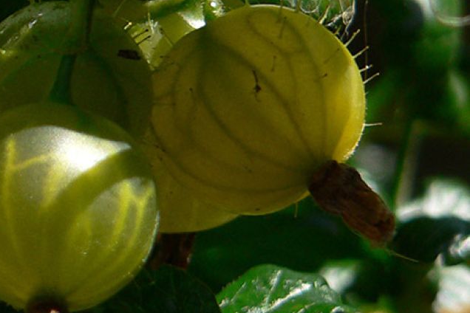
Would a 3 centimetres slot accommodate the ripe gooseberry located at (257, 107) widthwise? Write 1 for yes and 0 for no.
1
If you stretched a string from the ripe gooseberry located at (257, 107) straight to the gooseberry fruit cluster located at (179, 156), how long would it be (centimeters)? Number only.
0.8
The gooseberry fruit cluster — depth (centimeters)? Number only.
13.9
